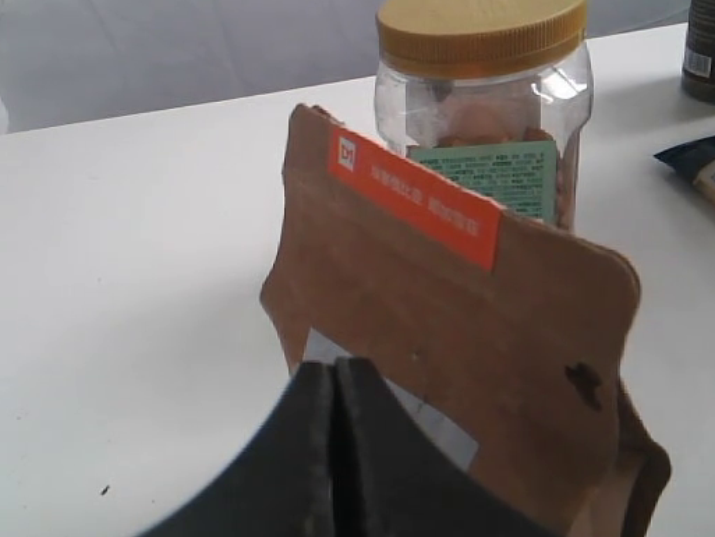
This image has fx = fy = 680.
1. Find the depth of the surface at (336, 346). In cm, please.
23.3cm
2. Which object lies further away from the lens, the surface at (570, 483) or the surface at (439, 133)?
The surface at (439, 133)
3. Along the viewing direction, how far away is the surface at (640, 479)? In cm, please.
16.5cm
4. Range to the surface at (49, 9)? In cm, please.
75.4cm
5. From the viewpoint of this shot, is the surface at (480, 359) under 8cm away?
No
